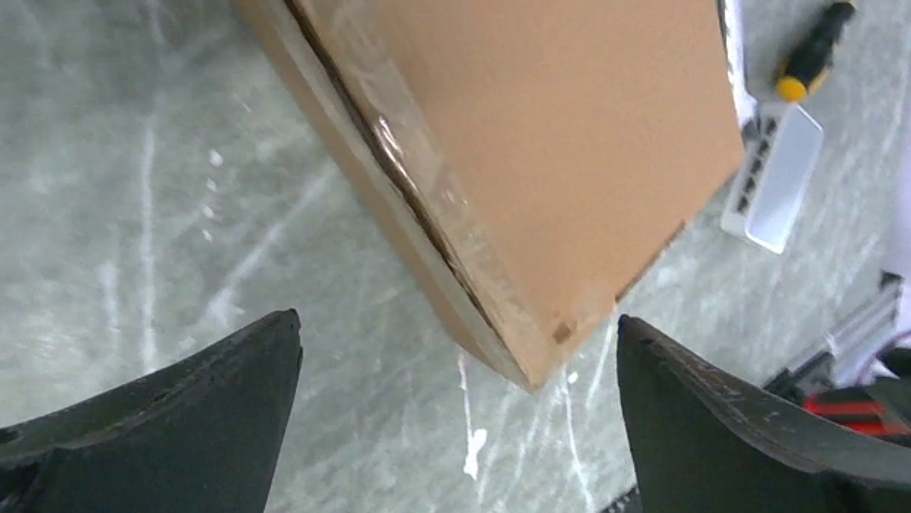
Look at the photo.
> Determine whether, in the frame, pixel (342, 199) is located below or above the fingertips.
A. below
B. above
B. above
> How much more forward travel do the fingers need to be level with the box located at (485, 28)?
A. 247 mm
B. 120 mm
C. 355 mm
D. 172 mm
B. 120 mm
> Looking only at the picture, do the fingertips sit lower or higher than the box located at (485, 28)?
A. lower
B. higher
A. lower
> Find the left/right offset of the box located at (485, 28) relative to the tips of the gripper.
6 mm right.
